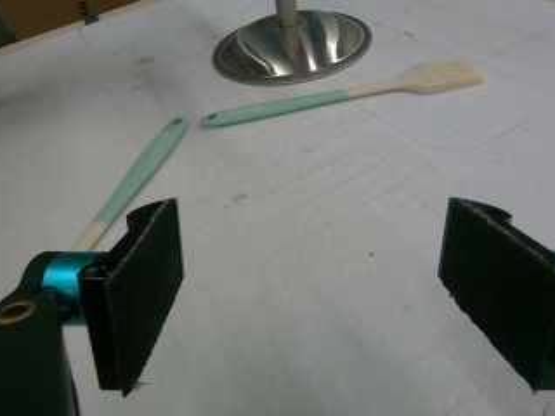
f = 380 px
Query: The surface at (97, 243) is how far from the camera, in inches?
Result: 8.5 inches.
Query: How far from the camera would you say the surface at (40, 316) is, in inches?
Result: 2.4 inches.
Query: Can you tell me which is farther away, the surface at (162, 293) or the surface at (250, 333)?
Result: The surface at (250, 333).
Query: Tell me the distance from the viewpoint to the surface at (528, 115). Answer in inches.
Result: 9.4 inches.
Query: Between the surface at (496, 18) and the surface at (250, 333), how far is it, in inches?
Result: 13.8 inches.
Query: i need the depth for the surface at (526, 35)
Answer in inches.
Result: 12.1 inches.
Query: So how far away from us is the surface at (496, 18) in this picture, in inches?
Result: 13.2 inches.
